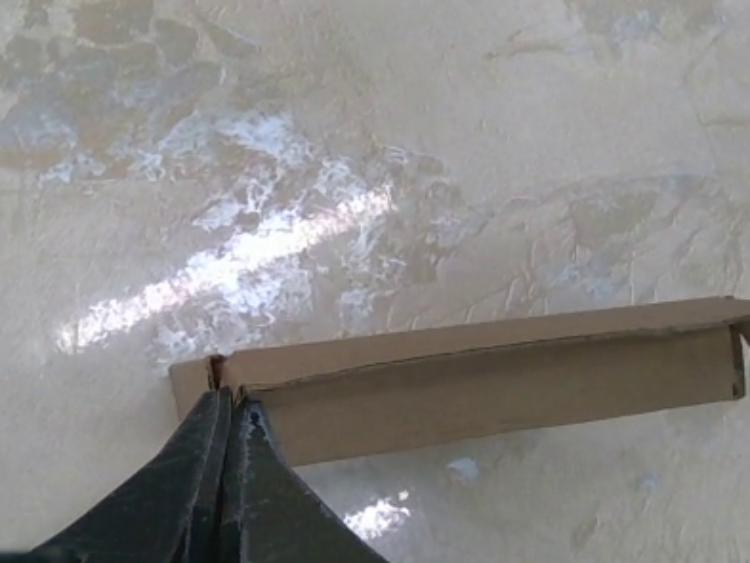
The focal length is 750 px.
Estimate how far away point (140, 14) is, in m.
0.254
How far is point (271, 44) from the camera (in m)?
0.262
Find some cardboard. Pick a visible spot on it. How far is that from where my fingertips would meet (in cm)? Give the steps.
Where the fingertips would meet: at (232, 415), depth ~ 14.8 cm
Cardboard: at (386, 392), depth ~ 15.8 cm
Forward = object depth - fingertip depth = 15.8 - 14.8 = 1.0 cm
Right of the fingertips ~ 3.2 cm
Down from the fingertips ~ -0.3 cm
Distance = sqrt(forward**2 + right**2 + down**2) = sqrt(1.0**2 + 3.2**2 + (-0.3)**2) = 3.4 cm
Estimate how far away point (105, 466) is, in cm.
22.5
